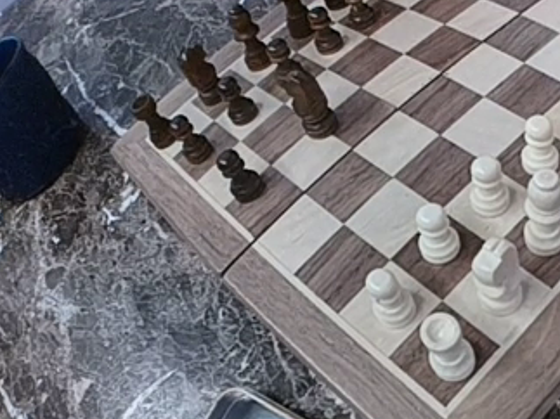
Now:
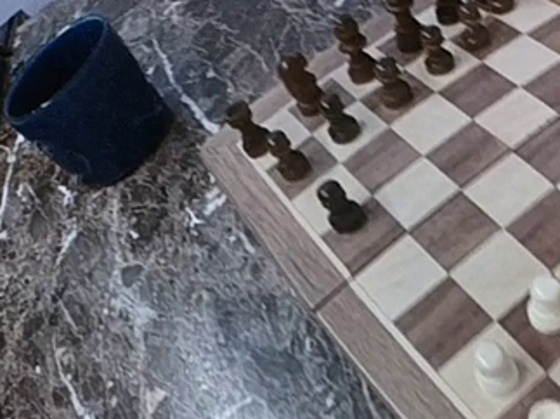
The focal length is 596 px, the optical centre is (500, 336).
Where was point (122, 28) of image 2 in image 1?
[37, 54]
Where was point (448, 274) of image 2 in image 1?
[343, 224]
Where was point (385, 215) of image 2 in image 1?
[284, 181]
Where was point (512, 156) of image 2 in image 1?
[398, 114]
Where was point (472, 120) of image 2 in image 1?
[360, 88]
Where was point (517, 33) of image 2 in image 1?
[401, 9]
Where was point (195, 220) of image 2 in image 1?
[111, 218]
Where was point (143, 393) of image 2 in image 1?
[70, 385]
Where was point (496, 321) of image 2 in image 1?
[390, 259]
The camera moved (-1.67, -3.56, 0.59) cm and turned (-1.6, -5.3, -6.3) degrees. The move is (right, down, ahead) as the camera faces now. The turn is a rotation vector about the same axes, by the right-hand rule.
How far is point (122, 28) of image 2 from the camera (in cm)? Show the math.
Match in image 1: (37, 54)
Lens distortion: too large to triangulate
Depth ≈ 41.2 cm
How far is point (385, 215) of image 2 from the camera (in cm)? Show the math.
Match in image 1: (284, 181)
Lens distortion: too large to triangulate
Depth ≈ 26.1 cm
